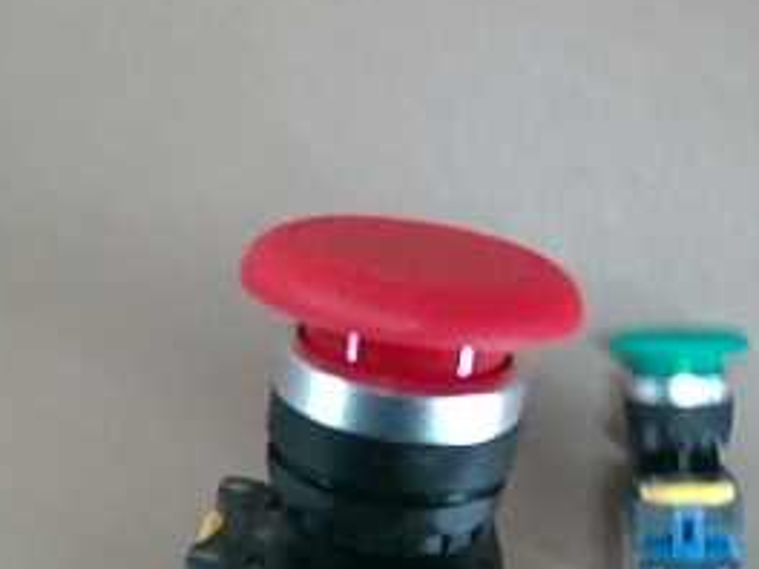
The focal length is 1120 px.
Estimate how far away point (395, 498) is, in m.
0.125
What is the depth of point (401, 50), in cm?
32.8
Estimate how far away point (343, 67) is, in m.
0.330
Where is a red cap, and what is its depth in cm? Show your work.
Location: (415, 306)
Edges: (242, 277), (574, 333)
Span in pixels = sqrt((574 - 242)^2 + (333 - 277)^2) = 337 px
Real span: about 3.9 cm
Depth = focal length * real span / span in pixels = 1120 * 3.9 / 337 = 13.0 cm
